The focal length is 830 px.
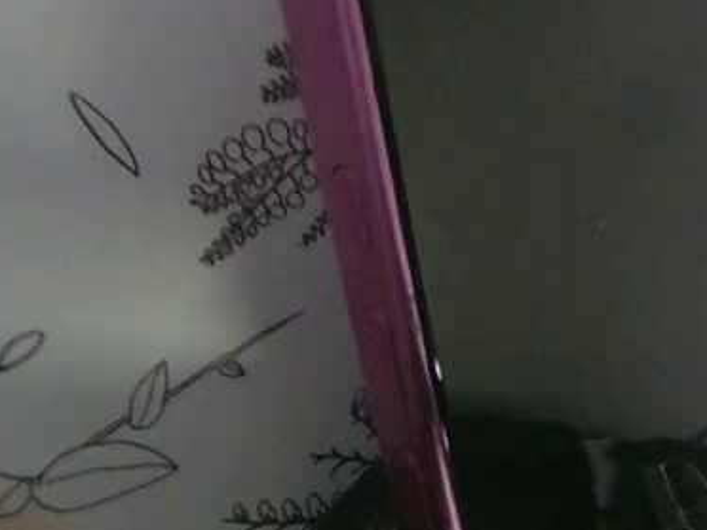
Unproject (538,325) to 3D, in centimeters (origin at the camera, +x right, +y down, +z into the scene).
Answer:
(2.1, 0.7, 9.3)

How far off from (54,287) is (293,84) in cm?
2.8

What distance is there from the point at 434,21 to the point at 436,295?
0.089 ft

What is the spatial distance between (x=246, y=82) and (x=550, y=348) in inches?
1.79

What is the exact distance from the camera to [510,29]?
0.083 m

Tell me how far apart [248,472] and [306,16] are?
0.152 ft

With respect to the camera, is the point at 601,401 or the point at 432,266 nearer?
the point at 432,266

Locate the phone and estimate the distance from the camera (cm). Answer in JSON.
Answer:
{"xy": [546, 95], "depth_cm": 8.7}

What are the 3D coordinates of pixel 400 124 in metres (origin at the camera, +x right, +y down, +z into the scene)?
(0.005, -0.013, 0.078)

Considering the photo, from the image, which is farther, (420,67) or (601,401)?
(601,401)

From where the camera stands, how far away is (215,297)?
0.083 meters

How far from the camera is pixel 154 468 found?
0.276ft

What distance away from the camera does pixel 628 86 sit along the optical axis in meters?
0.097

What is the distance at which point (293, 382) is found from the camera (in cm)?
9.0

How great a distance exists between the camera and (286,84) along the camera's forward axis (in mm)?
82

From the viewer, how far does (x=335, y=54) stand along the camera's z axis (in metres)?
0.075

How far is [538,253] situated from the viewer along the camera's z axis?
0.091 m
